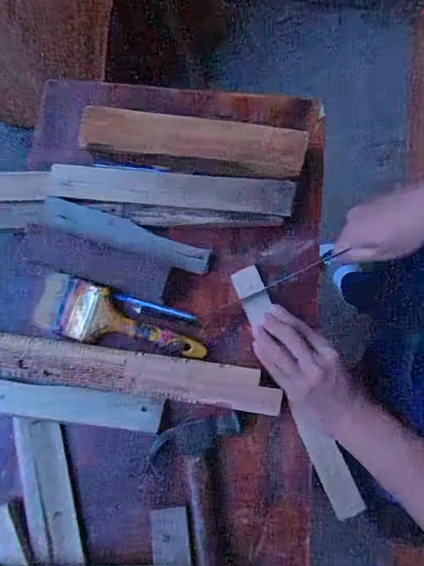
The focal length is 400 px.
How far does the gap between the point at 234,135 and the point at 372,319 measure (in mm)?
271

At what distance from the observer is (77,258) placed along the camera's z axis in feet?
1.584

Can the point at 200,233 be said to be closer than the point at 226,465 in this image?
No

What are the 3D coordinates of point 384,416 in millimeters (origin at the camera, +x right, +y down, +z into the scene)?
(167, 129, 388)

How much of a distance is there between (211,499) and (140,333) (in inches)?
7.77

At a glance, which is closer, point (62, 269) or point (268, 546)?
point (268, 546)

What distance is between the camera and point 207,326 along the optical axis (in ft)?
1.574

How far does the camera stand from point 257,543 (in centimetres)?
42.0

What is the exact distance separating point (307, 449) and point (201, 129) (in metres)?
0.393

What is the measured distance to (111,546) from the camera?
414 mm

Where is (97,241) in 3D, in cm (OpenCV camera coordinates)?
(-13.8, -5.0, 48.7)

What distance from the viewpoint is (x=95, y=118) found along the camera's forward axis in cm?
49.9

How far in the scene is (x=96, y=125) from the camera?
1.637 ft

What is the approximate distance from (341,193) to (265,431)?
0.289 m

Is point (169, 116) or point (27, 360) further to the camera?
point (169, 116)

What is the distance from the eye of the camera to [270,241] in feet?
1.616

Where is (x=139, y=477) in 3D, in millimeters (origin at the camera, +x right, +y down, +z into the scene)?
(-78, 209, 432)

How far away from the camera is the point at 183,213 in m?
0.496

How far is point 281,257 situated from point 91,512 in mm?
351

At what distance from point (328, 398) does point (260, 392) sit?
0.231ft

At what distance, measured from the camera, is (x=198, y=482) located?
1.437ft
